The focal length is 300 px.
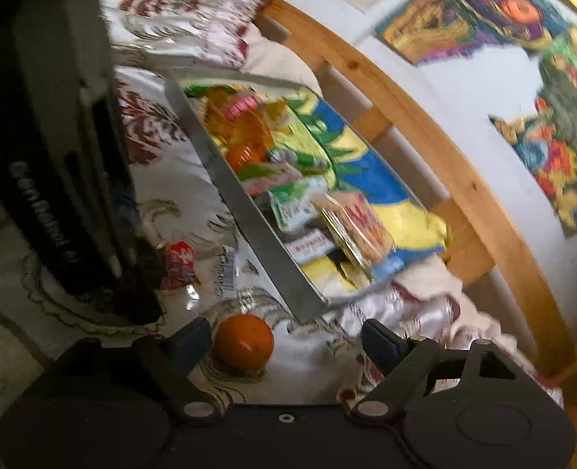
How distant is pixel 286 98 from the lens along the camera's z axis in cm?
47.5

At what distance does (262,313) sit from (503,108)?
0.49 metres

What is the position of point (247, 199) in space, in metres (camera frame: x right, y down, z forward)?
(-0.032, -0.027, 0.229)

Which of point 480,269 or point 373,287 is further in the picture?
point 480,269

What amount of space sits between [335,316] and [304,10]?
27.74 inches

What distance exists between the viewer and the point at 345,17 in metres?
0.52

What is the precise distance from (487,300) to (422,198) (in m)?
0.18

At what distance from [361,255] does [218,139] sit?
0.624ft

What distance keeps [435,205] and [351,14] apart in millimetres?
462

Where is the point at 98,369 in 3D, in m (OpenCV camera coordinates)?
(-0.052, 0.036, 0.063)

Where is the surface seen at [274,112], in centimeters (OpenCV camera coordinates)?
(-1.6, -14.6, 33.4)

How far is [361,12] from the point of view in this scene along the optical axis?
0.50 m

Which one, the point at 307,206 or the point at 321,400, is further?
the point at 307,206

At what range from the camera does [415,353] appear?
0.272 ft

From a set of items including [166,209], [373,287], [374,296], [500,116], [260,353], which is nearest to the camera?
[260,353]

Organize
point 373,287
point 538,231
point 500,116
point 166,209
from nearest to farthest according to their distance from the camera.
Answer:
1. point 166,209
2. point 373,287
3. point 538,231
4. point 500,116

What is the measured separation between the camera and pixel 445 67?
417mm

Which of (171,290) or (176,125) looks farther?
(176,125)

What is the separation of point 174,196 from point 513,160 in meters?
0.48

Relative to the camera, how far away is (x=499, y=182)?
383mm

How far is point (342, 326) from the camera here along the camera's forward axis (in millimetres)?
227

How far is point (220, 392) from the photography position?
0.432ft

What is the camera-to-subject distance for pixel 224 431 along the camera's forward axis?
0.05 meters
